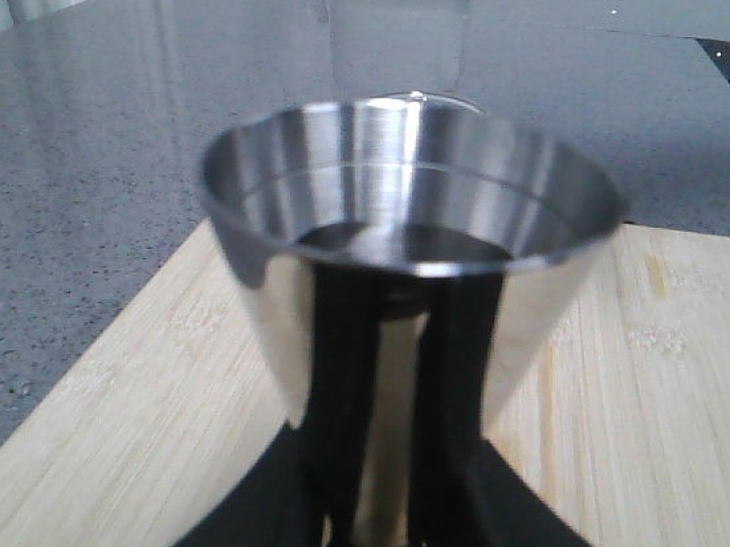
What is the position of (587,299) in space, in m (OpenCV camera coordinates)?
(0.086, 0.010, 0.251)

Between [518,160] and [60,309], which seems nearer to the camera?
[518,160]

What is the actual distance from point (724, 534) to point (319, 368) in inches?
6.03

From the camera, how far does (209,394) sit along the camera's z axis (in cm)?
20.4

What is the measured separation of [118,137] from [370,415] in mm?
381

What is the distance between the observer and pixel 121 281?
282mm

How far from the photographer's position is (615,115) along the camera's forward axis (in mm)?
473

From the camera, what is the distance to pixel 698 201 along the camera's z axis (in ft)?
1.192

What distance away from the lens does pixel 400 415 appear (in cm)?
6.8

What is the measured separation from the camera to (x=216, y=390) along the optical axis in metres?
0.206

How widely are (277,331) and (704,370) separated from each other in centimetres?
19.9

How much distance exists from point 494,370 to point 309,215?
0.041 m

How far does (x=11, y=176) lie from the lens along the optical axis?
1.169 ft

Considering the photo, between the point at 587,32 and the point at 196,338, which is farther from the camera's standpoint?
the point at 587,32

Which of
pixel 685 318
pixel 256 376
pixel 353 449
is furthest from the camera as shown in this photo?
pixel 685 318

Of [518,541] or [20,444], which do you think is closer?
[518,541]

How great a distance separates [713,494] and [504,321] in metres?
0.155

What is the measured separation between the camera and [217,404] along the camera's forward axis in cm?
20.1

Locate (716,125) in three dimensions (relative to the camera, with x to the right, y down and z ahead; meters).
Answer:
(0.251, -0.106, 0.463)

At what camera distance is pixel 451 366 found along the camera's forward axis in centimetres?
6.3

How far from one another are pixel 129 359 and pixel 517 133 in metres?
0.166

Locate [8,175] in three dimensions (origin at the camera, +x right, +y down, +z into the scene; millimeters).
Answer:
(-191, -53, 358)

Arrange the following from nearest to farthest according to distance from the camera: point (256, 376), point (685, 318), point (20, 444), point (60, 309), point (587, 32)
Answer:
point (20, 444) → point (256, 376) → point (685, 318) → point (60, 309) → point (587, 32)
